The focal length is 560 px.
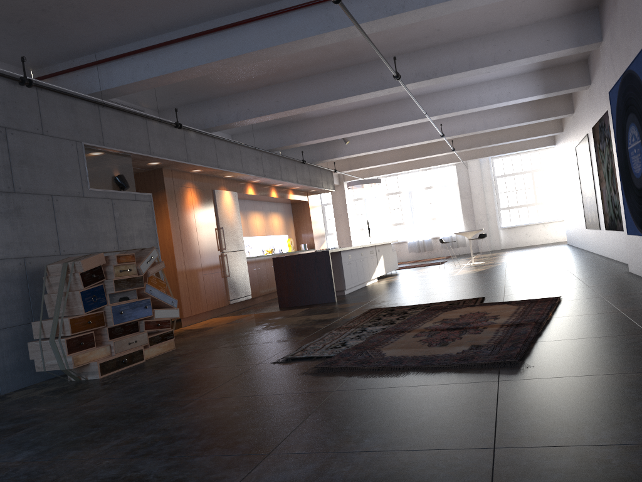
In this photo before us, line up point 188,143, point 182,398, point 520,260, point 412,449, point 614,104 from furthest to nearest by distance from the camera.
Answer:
point 520,260 → point 188,143 → point 614,104 → point 182,398 → point 412,449

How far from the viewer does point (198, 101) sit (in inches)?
398

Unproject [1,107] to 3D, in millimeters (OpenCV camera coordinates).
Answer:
(-3630, -1544, 5872)

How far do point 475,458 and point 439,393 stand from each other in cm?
105

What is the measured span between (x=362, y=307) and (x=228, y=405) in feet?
16.5

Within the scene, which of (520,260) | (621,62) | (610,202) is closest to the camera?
(621,62)

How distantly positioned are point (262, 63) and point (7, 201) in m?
4.33

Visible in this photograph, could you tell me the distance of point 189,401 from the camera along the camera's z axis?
411cm

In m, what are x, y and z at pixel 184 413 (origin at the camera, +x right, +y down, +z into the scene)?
(-1.09, 1.10, 3.79)

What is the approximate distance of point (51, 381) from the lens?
19.1ft

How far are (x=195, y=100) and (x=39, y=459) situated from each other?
795cm

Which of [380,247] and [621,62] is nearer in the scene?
[621,62]

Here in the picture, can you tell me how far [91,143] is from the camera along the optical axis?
23.3ft

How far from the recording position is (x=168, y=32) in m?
7.01

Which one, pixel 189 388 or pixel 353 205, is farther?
pixel 353 205

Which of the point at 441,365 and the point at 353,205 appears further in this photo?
the point at 353,205

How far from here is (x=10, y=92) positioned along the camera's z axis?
6.00m

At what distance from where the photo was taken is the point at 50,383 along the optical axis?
18.7ft

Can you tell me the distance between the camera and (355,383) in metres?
3.98

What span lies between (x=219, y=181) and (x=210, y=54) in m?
4.53

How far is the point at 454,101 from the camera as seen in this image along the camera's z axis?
1169 cm

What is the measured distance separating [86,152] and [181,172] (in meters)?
2.80

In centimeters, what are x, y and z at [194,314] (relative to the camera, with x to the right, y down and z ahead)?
(-263, 106, 970)
